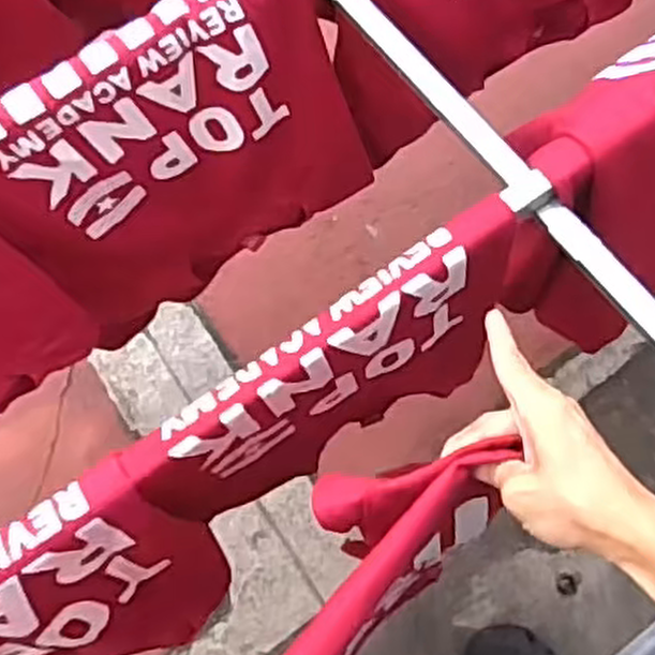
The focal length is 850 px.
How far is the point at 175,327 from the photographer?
4.455 ft

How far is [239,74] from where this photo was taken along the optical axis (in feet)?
2.44

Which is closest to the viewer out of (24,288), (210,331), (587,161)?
(587,161)

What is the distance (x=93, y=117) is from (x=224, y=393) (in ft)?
0.93

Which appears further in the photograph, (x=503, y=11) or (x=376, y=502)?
(x=503, y=11)

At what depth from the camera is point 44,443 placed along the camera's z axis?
137.4 cm

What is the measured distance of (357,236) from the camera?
1.36 meters

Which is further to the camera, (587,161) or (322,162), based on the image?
(322,162)

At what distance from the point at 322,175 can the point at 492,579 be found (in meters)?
0.60

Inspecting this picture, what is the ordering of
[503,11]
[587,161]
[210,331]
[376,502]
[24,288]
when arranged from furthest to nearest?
[210,331]
[503,11]
[24,288]
[587,161]
[376,502]

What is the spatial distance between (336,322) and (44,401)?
2.964ft

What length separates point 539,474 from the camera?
0.46 meters

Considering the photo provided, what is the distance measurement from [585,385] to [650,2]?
0.76m

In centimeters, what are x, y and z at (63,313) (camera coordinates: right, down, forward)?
(-25.8, -1.7, 88.1)

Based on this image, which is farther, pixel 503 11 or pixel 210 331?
pixel 210 331

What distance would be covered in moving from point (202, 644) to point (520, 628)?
1.417 feet

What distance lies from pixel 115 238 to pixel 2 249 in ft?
0.39

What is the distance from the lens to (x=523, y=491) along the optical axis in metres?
0.46

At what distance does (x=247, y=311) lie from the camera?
1.37m

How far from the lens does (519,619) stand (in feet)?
3.81

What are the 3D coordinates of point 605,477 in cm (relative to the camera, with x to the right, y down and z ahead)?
(14.6, 7.8, 44.1)

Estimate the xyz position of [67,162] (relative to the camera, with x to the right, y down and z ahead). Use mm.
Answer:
(-218, -142, 737)

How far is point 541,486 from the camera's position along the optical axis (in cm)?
45.2
